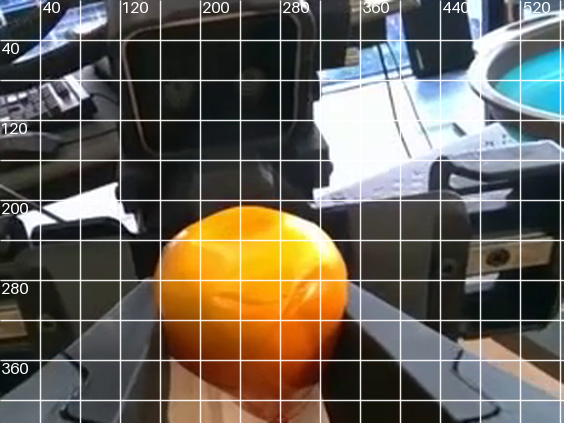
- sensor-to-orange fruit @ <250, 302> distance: 83 mm
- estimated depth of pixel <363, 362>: 83 mm
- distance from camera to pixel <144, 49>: 140 mm
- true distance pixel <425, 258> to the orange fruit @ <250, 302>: 73 mm
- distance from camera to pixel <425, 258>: 146 mm
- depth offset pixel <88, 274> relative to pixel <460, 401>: 72 mm
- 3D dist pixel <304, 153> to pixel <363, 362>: 93 mm
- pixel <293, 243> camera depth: 89 mm
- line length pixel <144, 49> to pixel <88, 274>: 55 mm
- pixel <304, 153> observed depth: 169 mm
